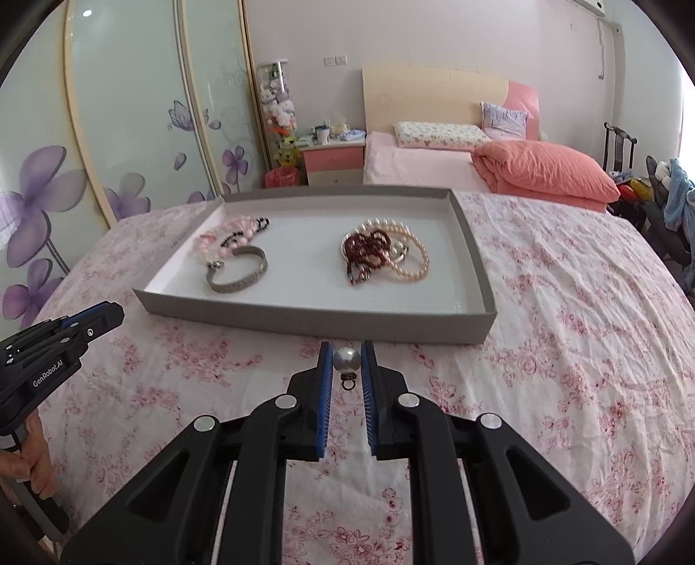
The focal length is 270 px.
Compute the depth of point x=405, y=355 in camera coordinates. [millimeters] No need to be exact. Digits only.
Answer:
181
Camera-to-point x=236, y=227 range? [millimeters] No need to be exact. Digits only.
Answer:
334
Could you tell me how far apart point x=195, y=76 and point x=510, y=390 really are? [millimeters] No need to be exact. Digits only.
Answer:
1791
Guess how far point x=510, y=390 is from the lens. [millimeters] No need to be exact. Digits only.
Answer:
147
